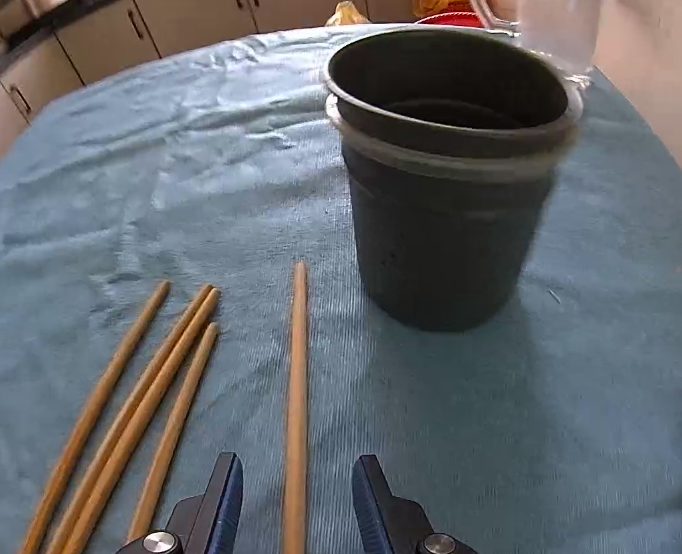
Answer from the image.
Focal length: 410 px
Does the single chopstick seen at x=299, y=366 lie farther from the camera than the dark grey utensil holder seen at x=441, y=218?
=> yes
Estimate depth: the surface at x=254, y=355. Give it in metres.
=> 0.171 m
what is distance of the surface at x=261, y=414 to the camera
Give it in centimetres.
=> 15.4 cm
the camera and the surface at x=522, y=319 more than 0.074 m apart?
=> yes
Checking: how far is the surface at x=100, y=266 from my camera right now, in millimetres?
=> 217 mm
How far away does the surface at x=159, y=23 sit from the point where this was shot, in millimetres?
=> 1130 mm
